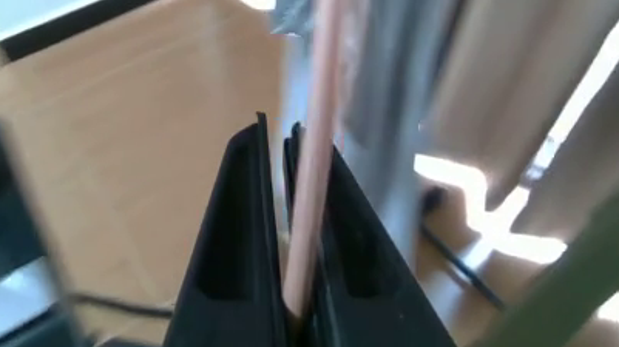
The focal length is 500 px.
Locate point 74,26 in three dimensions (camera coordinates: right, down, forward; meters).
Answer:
(-0.866, -0.543, 1.759)

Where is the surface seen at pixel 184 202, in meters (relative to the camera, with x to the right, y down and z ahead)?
(-0.336, 0.079, 1.324)

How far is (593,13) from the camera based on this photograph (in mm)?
839

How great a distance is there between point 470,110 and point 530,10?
12.14 inches

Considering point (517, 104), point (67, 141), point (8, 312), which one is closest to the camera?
point (8, 312)

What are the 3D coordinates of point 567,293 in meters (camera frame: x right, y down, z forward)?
(0.248, 0.117, 0.529)

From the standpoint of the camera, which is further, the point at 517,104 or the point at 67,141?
the point at 67,141

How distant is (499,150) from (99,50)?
51.49 inches

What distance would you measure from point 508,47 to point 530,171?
12.53 inches

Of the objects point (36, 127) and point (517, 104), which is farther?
point (36, 127)

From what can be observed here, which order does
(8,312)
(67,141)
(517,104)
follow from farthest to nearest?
(67,141), (517,104), (8,312)

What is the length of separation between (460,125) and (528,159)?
0.16 meters

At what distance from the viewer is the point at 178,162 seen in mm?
1400

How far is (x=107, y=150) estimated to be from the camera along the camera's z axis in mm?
1431

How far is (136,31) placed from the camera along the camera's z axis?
1718 millimetres

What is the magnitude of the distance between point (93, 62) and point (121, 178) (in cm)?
52.4

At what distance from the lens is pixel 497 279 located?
1.15m

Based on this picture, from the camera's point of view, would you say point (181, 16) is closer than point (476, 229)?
No

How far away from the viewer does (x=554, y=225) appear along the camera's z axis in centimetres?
118.0

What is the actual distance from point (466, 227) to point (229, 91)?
781 millimetres

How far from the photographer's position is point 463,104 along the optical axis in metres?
1.18

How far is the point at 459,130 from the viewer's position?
4.057ft

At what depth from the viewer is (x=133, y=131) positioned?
1.47m
